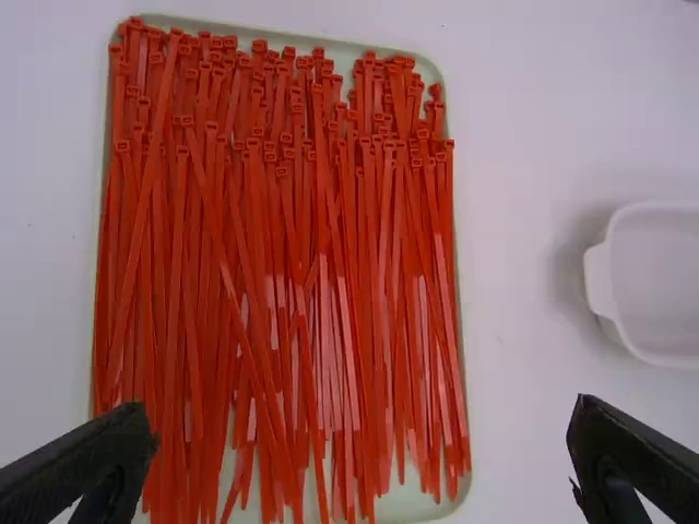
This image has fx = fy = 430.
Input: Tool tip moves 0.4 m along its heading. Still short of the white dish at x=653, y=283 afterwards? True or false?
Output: false
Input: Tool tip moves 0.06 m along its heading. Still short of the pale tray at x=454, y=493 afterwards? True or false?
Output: true
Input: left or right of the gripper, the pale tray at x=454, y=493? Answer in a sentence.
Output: For alignment with the pale tray at x=454, y=493, the direction of travel is right.
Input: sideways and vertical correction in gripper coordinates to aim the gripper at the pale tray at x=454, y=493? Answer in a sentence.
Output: To line the gripper up with the pale tray at x=454, y=493 in its own frame, it should move 0.073 m right and 0.227 m down.
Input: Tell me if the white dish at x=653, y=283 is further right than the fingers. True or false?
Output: true
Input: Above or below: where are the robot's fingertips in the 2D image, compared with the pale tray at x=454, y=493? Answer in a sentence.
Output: In the 2D image, the robot's fingertips are above the pale tray at x=454, y=493.
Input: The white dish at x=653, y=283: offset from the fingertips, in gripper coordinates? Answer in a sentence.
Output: The TCP reaches the white dish at x=653, y=283 after a tool-frame translation of 0.284 m right, 0.122 m down and 0.289 m forward.
